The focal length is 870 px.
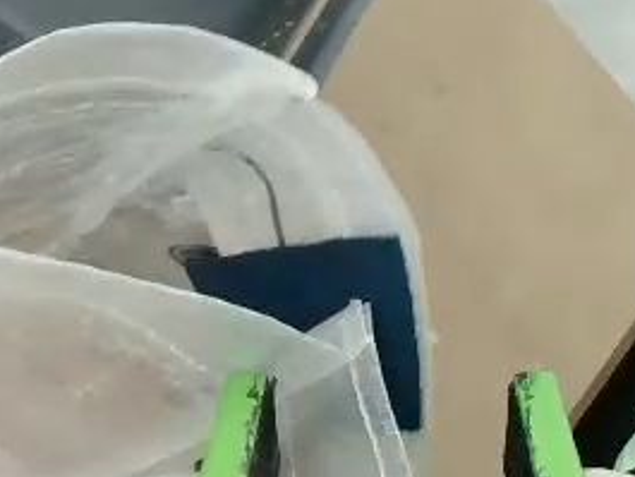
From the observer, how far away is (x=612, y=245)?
0.721 metres

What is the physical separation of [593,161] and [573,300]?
0.159 meters

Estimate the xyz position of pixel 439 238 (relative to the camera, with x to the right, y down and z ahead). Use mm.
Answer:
(85, 0, 602)

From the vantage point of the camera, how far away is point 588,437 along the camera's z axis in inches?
6.62

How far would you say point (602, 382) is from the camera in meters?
0.166

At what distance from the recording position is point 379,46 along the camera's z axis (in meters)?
0.637

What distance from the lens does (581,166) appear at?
0.739m

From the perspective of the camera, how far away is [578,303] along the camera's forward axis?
26.24 inches

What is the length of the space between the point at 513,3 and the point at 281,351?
0.689 m

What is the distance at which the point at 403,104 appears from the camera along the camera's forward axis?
63.1cm

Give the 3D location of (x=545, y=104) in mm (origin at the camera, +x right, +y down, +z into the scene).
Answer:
(200, -118, 741)

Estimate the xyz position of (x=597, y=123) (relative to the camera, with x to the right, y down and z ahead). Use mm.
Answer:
(264, -107, 785)

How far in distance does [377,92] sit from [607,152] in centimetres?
27.9

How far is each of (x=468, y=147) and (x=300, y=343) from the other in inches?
20.55

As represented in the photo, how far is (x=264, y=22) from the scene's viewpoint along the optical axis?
1.750ft

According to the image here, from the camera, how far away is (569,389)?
622mm
